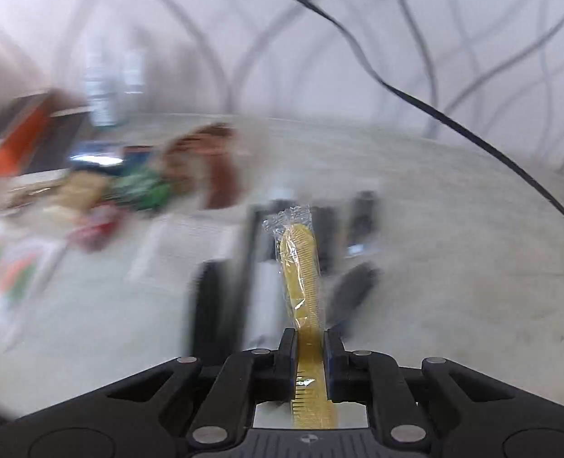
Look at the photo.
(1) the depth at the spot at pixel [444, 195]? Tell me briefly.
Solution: The distance from the camera to the spot at pixel [444, 195] is 39.6 centimetres.
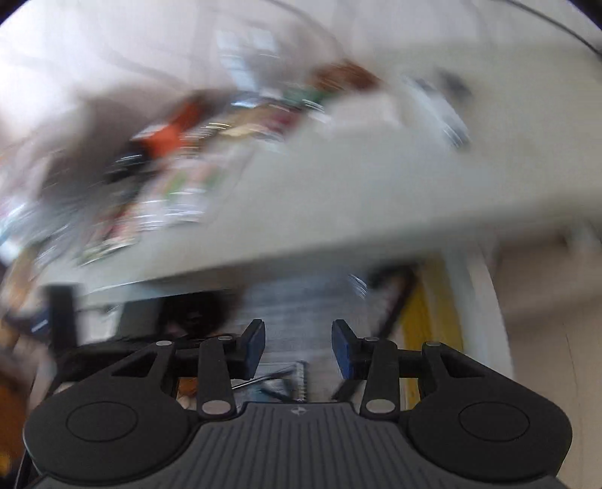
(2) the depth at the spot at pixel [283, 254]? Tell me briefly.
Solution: The distance from the camera to the spot at pixel [283, 254] is 14.9 centimetres.
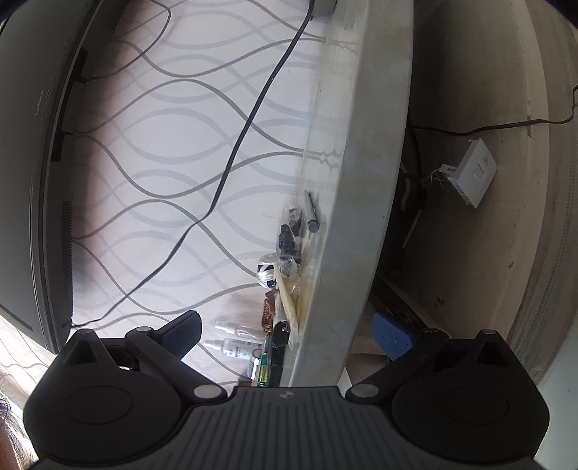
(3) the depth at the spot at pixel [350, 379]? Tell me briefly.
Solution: The distance from the camera to the spot at pixel [350, 379] is 18.8 centimetres.
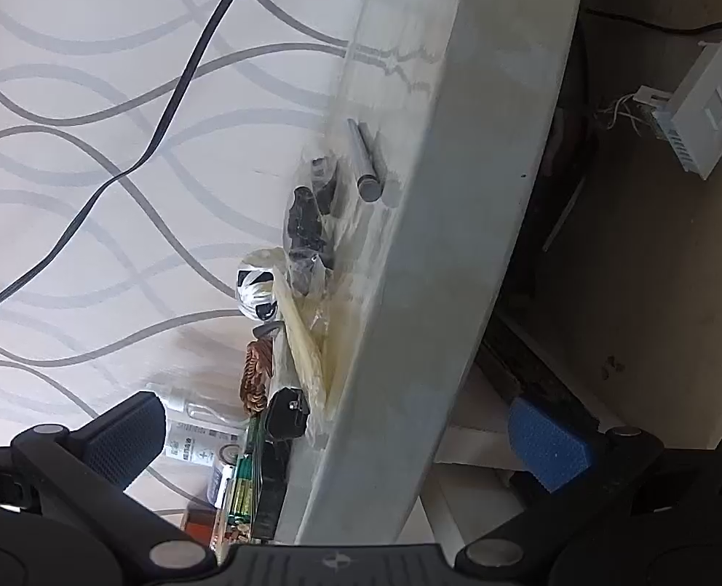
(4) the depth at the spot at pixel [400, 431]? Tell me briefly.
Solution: The distance from the camera to the spot at pixel [400, 431] is 14.9 centimetres.
